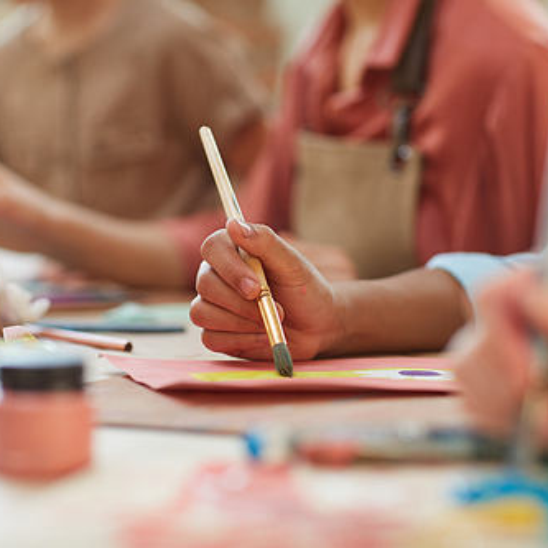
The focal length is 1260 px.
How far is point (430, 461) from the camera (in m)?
0.618
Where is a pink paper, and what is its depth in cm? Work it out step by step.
Location: (298, 382)
Edges: (104, 356), (453, 376)
Apparent span = sqrt((453 - 104)**2 + (376 - 356)**2) = 350 px
Physical span ~ 22.2 cm
Depth = focal length * physical span / apparent span = 1260 * 22.2 / 350 = 79.9 cm
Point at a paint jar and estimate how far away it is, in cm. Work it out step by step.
Location: (38, 418)
Edges: (32, 478), (46, 357)
Apparent span = sqrt((46 - 32)**2 + (478 - 357)**2) = 122 px
Physical span ~ 5.9 cm
Depth = focal length * physical span / apparent span = 1260 * 5.9 / 122 = 60.9 cm
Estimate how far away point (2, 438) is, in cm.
61.4
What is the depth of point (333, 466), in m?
0.614
